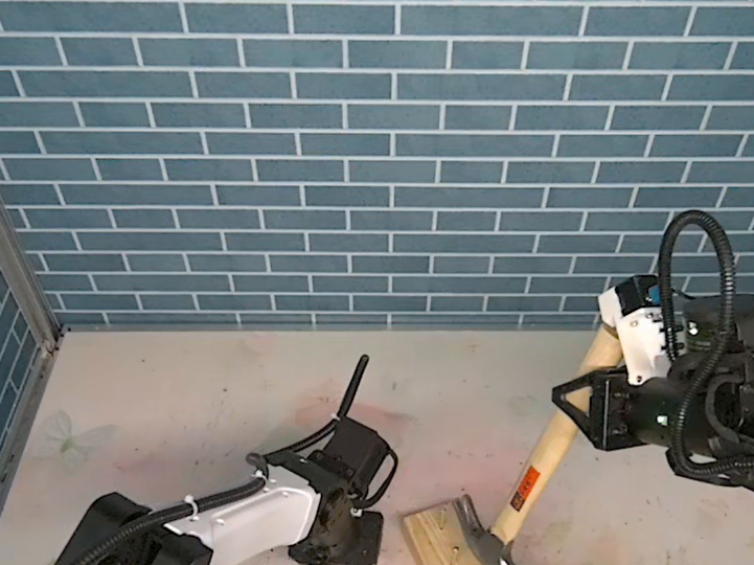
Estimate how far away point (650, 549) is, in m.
0.993
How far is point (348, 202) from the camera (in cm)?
108.4
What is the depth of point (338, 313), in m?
1.252
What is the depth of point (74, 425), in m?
1.110
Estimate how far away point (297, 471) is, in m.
0.698
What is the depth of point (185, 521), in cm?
55.0
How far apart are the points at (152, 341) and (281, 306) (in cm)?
21.4
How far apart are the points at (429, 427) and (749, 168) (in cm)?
56.6
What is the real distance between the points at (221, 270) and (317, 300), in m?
0.156
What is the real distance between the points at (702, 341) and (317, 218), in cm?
67.7
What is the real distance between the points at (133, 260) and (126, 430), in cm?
26.6
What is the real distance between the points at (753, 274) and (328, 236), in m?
0.662
